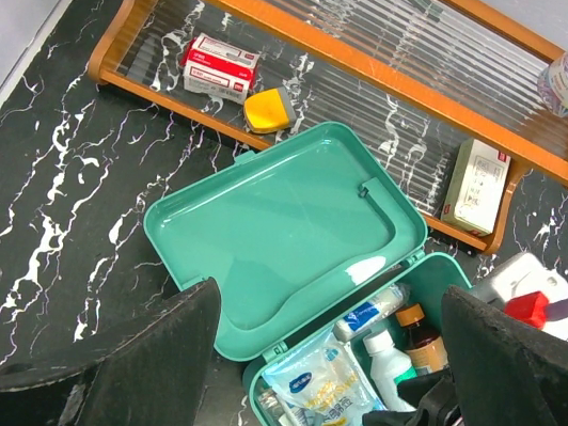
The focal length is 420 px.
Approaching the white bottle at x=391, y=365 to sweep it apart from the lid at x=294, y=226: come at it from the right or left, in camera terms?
Left
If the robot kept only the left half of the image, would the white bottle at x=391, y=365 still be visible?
No
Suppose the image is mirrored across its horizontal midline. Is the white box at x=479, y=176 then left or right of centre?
Right
